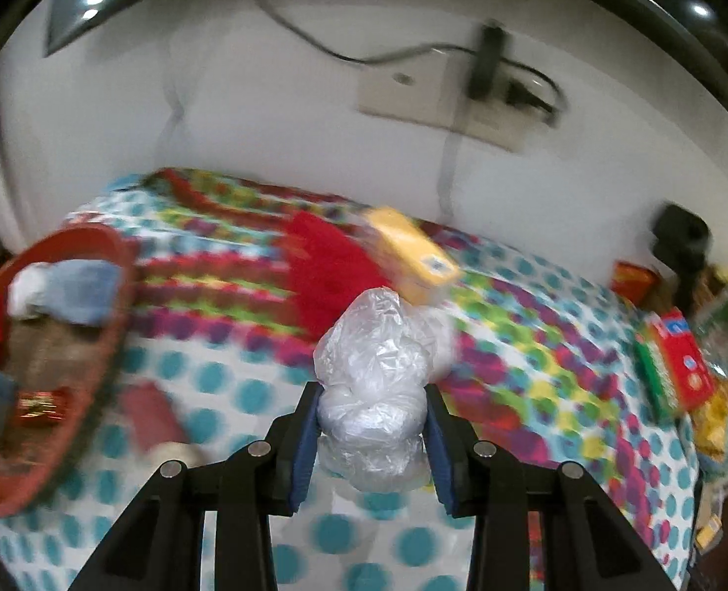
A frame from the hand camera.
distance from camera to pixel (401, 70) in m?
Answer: 0.230
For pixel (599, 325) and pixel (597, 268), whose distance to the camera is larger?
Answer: pixel (597, 268)
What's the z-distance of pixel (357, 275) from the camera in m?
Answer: 0.226
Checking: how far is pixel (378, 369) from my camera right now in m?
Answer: 0.108
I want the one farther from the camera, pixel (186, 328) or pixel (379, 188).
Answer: pixel (379, 188)
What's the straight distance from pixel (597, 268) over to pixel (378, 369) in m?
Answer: 0.362
